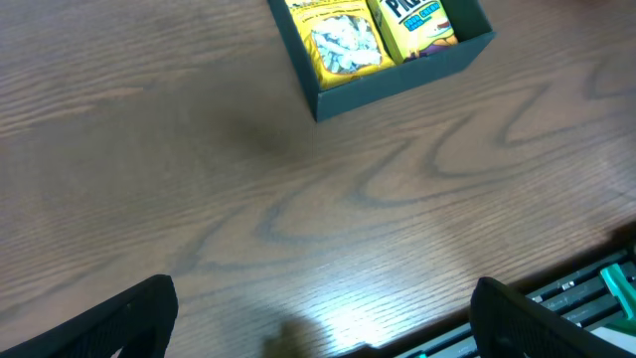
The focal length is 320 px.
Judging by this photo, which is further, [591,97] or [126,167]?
[591,97]

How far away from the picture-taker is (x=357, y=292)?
0.354m

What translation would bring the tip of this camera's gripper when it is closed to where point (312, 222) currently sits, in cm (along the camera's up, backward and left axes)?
(-1.4, -27.2, 0.8)

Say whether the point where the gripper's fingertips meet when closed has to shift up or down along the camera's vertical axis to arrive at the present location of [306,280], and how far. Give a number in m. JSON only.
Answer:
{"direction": "down", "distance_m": 0.077}

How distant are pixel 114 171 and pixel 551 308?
50.6 cm

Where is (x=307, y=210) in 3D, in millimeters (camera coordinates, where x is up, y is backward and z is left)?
(-34, -369, 15)

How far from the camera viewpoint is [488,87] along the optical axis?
15.89 inches

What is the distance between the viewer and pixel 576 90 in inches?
15.97

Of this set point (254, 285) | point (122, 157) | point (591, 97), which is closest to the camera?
point (254, 285)

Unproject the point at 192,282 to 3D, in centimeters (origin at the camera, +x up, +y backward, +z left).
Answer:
(-11.2, -35.1, 14.1)

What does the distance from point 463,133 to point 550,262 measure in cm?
17.6

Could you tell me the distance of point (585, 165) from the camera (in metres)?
0.388

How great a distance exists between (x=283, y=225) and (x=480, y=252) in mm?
226

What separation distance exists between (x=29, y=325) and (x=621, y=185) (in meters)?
0.689

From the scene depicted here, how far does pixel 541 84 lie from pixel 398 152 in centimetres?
20.8

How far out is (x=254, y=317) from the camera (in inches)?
13.64

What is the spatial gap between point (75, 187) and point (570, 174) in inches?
23.04

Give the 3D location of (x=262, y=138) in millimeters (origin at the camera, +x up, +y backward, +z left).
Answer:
(49, -384, 69)

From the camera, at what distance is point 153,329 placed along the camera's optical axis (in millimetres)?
84

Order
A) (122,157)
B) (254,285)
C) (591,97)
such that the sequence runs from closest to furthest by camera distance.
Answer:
1. (254,285)
2. (122,157)
3. (591,97)

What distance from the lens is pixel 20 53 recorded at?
15.62 inches

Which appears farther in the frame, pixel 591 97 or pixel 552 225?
pixel 591 97

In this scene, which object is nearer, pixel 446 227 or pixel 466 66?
pixel 446 227

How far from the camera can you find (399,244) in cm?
36.5

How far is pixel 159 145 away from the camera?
1.245 ft

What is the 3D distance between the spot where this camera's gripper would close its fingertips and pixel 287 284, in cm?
27.3

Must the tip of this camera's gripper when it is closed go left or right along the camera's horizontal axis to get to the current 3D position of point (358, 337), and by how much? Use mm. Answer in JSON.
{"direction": "right", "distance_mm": 41}
